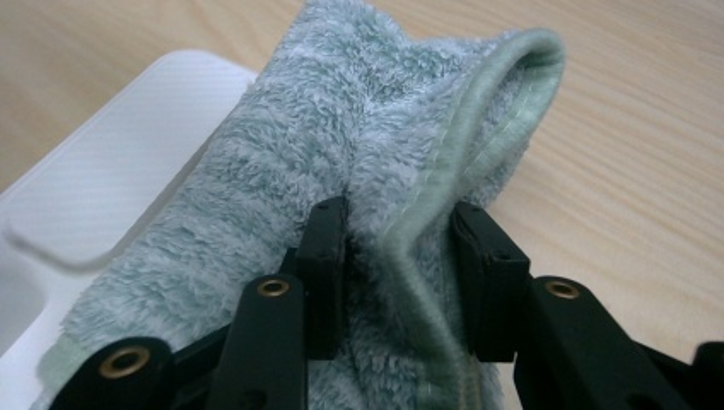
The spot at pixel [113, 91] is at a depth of sixteen centimetres.
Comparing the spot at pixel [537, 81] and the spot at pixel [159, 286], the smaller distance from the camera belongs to the spot at pixel [159, 286].
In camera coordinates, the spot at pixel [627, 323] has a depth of thirteen centimetres.
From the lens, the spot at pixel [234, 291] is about nine centimetres away.
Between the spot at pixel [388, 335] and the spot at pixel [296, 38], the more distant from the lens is the spot at pixel [296, 38].
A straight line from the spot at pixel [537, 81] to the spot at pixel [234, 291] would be ten centimetres long.
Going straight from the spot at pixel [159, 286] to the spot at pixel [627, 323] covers fifteen centimetres.
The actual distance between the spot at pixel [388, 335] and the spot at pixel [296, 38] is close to ten centimetres.
